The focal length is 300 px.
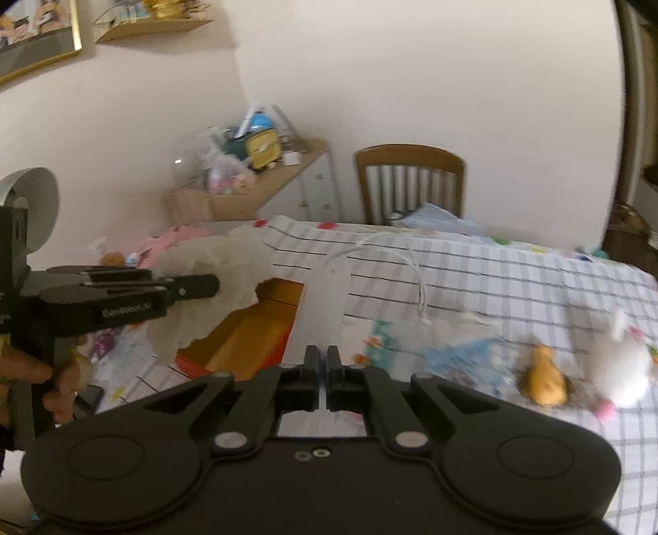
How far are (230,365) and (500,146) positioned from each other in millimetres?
1168

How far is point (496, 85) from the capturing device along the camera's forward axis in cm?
81.4

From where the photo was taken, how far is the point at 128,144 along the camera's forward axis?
733 millimetres

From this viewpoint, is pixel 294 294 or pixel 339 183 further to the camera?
pixel 339 183

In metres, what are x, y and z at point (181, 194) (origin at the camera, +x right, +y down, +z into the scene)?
(-0.430, -0.264, 0.844)

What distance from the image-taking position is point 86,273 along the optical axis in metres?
0.189

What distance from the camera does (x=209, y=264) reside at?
0.248 m

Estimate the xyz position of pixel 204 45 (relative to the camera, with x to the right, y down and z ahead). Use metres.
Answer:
(-0.471, -0.941, 0.888)

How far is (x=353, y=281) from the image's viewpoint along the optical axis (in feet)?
1.744

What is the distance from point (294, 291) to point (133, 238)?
66.0 centimetres

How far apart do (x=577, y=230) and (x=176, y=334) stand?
1.480 metres

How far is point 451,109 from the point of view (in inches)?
37.37

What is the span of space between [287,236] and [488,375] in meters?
0.504

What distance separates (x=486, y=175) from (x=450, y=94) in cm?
35.4

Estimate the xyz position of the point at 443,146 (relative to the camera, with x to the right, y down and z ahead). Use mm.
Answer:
(478, -529, 1055)

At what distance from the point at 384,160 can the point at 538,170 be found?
64.3cm

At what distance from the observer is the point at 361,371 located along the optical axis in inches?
3.80

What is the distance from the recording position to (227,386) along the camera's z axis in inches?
3.14

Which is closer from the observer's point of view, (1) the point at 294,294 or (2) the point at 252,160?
(1) the point at 294,294

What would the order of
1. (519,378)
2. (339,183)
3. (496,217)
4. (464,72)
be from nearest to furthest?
1. (519,378)
2. (464,72)
3. (496,217)
4. (339,183)

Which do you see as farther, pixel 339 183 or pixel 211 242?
pixel 339 183

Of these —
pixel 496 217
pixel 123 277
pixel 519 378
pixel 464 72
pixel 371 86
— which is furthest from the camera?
pixel 496 217

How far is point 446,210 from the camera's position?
3.477 feet
